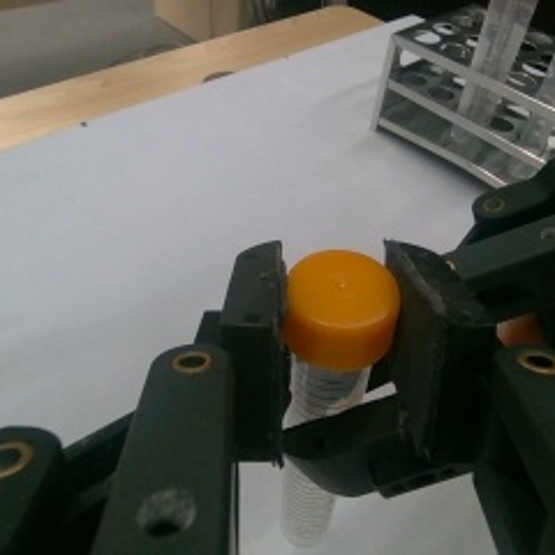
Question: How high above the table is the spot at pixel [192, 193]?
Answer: 0.0 centimetres.

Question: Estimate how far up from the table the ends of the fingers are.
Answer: 11.6 centimetres.

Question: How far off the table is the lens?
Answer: 20.4 centimetres.

